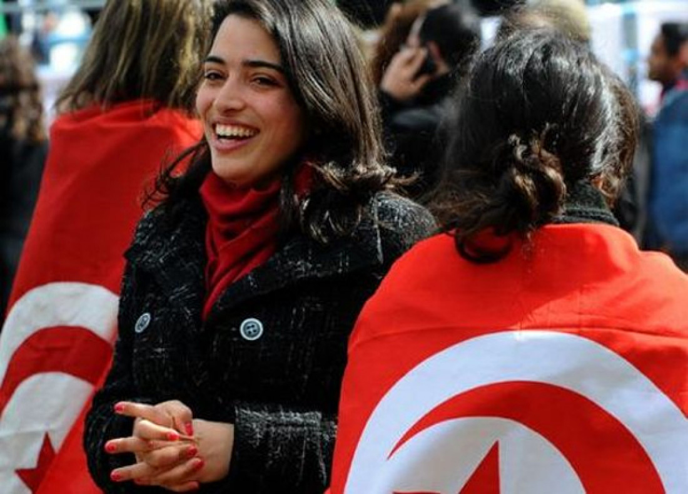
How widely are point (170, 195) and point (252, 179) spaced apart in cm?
38

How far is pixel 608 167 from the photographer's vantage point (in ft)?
15.6

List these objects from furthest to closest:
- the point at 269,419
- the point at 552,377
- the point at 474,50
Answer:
the point at 474,50 → the point at 269,419 → the point at 552,377

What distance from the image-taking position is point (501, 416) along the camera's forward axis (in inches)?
173

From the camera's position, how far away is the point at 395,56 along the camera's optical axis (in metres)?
8.29

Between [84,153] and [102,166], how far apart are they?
0.08 m

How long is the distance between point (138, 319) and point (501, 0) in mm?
1561

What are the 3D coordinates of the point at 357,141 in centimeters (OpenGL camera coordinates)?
(3, 21, -562)

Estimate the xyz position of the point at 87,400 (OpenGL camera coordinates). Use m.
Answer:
(-0.66, -0.39, -7.19)

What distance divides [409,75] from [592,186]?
347 centimetres

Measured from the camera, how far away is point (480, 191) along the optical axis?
4.52 metres

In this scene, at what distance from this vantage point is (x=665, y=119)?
12.5 metres

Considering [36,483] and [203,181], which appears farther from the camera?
[36,483]

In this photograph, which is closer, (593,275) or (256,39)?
(593,275)

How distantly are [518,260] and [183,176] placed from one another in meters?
1.62

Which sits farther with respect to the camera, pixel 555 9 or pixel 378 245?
pixel 555 9

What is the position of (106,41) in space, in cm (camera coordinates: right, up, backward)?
(-62, 54, -735)

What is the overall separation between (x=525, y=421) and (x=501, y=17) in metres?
2.25

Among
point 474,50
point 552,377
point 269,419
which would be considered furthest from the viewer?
point 474,50

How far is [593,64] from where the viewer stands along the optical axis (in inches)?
189

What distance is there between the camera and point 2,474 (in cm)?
722

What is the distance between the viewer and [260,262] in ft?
18.0

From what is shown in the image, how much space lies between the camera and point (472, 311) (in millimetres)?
4469
